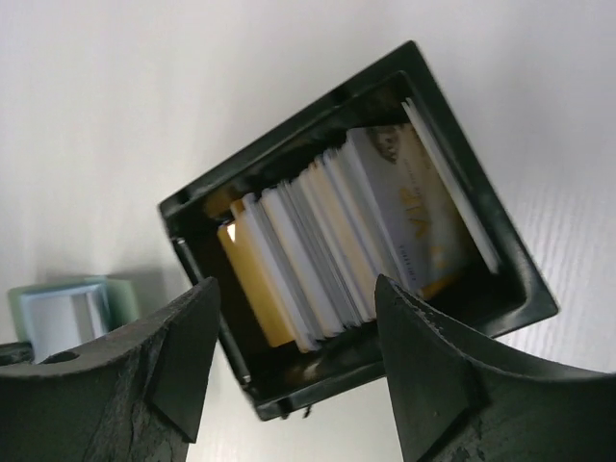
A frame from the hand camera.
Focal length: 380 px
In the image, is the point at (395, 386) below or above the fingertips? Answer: Below
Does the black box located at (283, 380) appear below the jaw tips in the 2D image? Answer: Yep
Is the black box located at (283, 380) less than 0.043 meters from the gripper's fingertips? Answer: Nope
